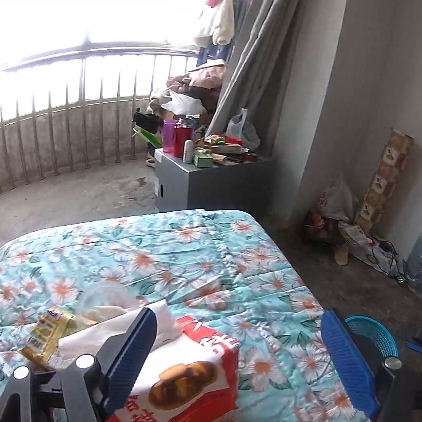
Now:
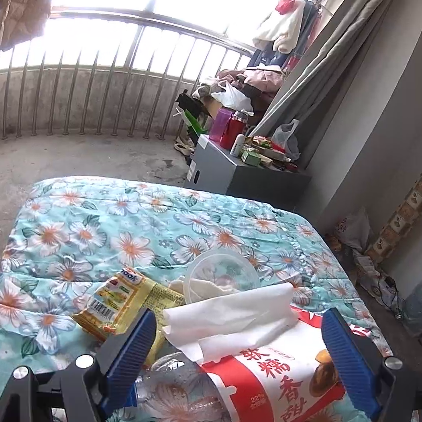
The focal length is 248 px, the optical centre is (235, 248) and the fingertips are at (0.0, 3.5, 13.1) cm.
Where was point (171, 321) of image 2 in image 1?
[62, 347]
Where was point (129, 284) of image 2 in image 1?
[53, 320]
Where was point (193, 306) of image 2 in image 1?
[81, 333]
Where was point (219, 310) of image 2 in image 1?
[100, 334]
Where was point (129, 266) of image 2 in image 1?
[58, 305]
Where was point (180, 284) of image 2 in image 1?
[93, 313]
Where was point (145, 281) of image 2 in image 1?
[63, 316]
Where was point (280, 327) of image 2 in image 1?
[159, 342]
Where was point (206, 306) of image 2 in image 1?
[90, 332]
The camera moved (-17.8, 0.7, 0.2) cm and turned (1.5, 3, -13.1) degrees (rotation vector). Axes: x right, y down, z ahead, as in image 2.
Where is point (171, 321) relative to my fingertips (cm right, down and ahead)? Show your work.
In image 1: (62, 347)
Lens distortion: too large to triangulate
Estimated depth ~ 19.8 cm
Right of the camera ~ -5.4 cm
Down from the camera ~ 6.2 cm
Offset = (right, down, depth) - fingertips = (-5.4, 6.2, 19.8) - (0.0, 3.5, 13.1) = (-5.4, 2.7, 6.7) cm
Between the fingers? no
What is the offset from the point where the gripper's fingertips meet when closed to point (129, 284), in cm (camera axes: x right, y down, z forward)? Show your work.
In image 1: (53, 320)
Lens distortion: too large to triangulate
Estimated depth ~ 25.3 cm
Right of the camera ~ -11.7 cm
Down from the camera ~ 3.9 cm
Offset = (right, down, depth) - fingertips = (-11.7, 3.9, 25.3) - (0.0, 3.5, 13.1) = (-11.7, 0.4, 12.2) cm
Between the fingers? no
